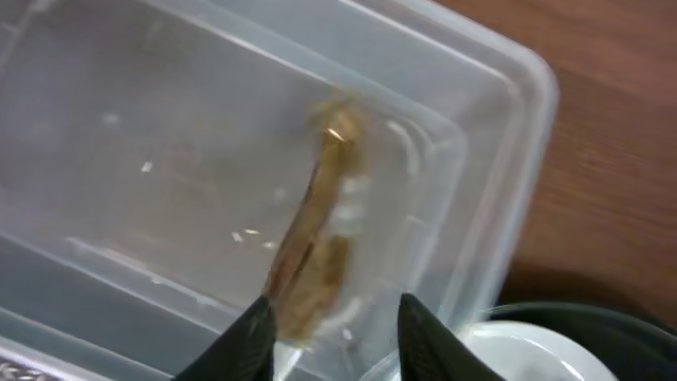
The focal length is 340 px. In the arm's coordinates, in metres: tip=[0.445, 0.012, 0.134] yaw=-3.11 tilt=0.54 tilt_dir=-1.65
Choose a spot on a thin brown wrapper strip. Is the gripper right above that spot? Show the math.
Thin brown wrapper strip: pixel (312, 229)
Where the gripper would land: (324, 257)
Gap right in the picture: about -0.007 m
Gap up in the picture: about 0.019 m
Picture right, in the arm's axes = (cos(yaw), sin(yaw)) = (cos(-3.11), sin(-3.11)) = (-1.000, -0.032)
Picture up, in the arm's axes = (-sin(yaw), cos(yaw)) = (0.032, -1.000)
Move = gap right * picture right + gap up * picture up = -0.007 * (-1.000, -0.032) + 0.019 * (0.032, -1.000) = (0.008, -0.019) m
Goal = tip + move = (0.445, 0.012) + (0.008, -0.019) = (0.453, -0.007) m
Distance to move = sqrt(0.008^2 + (-0.019)^2) = 0.021 m
Lined up (within 0.02 m)? 0.021 >= 0.02, so no
